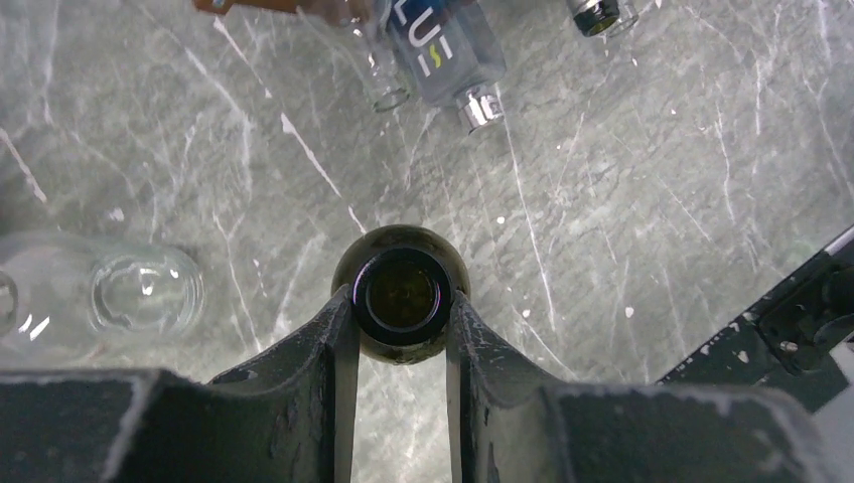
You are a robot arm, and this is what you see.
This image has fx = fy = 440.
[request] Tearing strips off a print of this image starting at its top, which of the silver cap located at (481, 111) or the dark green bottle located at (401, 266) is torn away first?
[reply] The silver cap.
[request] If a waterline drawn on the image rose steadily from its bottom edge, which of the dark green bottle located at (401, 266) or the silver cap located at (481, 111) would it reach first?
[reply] The dark green bottle.
